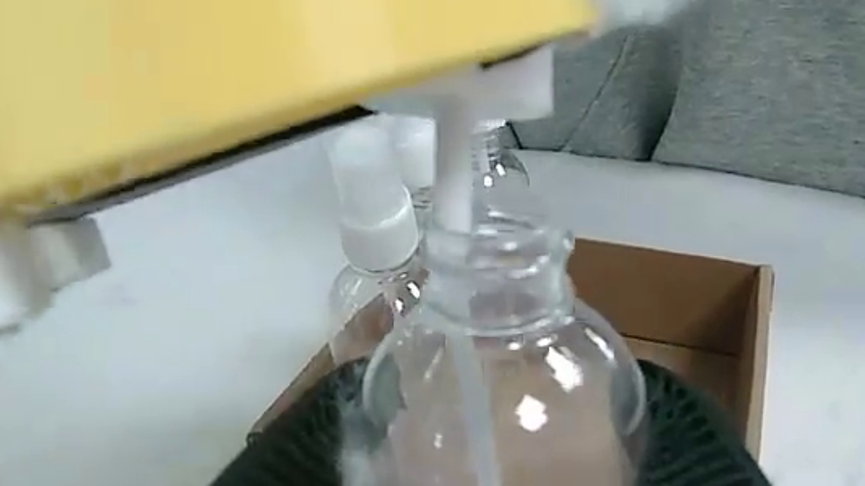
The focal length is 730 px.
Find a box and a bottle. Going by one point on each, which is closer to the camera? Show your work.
Box: at (694, 313), depth ~ 35.2 cm
Bottle: at (559, 384), depth ~ 9.9 cm
Comparison: 9.9 < 35.2
Closer: bottle
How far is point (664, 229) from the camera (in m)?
0.468
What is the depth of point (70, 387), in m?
0.334
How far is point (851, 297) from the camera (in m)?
0.397
